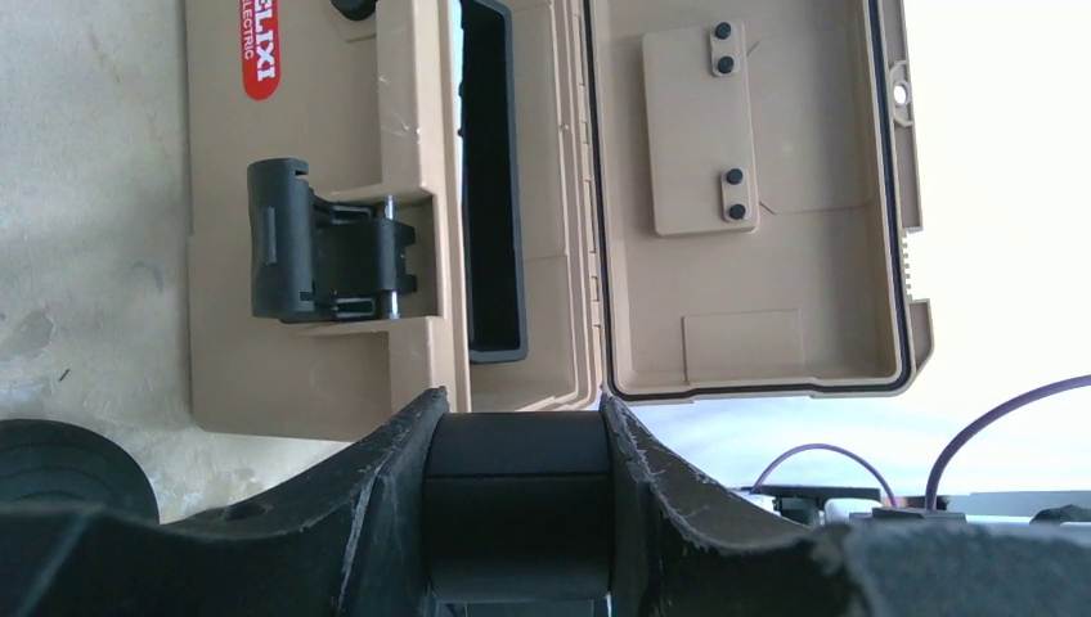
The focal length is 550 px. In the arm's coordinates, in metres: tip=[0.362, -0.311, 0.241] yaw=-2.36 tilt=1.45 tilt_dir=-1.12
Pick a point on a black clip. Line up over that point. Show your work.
Black clip: pixel (358, 243)
Spot straight below the gripper: (11, 443)
Gap right in the image ≈ 0.023 m
Gap up in the image ≈ 0.076 m
Image right, in the arm's axes = (cos(yaw), sin(yaw)) = (cos(-2.36), sin(-2.36)) = (-0.710, -0.704)
Image up, in the arm's axes = (-sin(yaw), cos(yaw)) = (0.704, -0.710)
Move = gap right * image right + gap up * image up = 0.023 * (-0.710, -0.704) + 0.076 * (0.704, -0.710) = (0.037, -0.070) m
Goal = tip + move = (0.362, -0.311) + (0.037, -0.070) = (0.399, -0.381) m
Length of the move = sqrt(0.037^2 + (-0.070)^2) = 0.079 m
Lined up before the move (within 0.02 m)? 0.079 >= 0.02, so no
